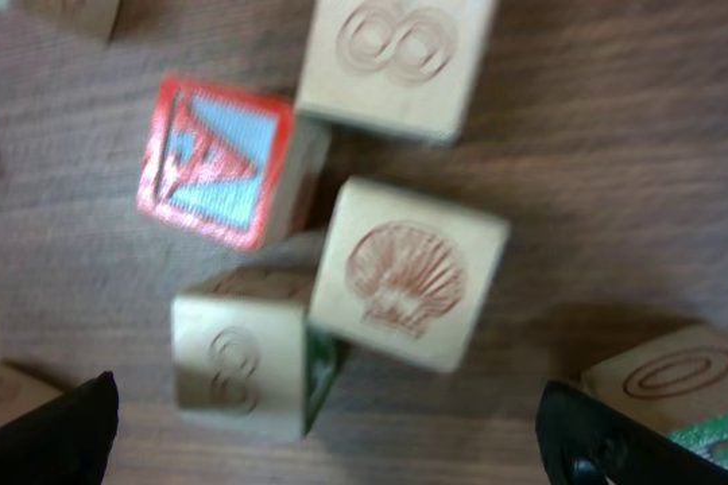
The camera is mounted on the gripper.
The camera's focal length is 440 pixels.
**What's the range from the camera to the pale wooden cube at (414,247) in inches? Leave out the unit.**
3.2

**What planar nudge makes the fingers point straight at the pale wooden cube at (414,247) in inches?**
0.6 right, then 1.4 up

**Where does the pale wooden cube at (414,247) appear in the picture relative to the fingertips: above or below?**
above

